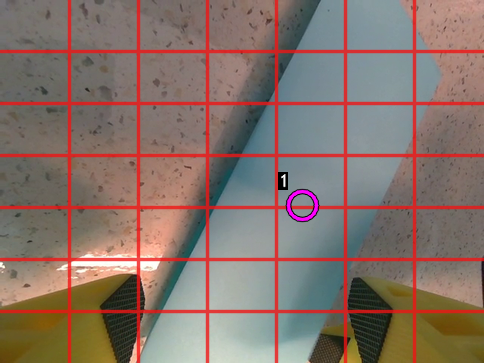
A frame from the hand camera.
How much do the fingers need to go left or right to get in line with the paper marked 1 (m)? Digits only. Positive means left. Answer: -0.03
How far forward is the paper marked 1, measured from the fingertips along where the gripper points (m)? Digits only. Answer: 0.05
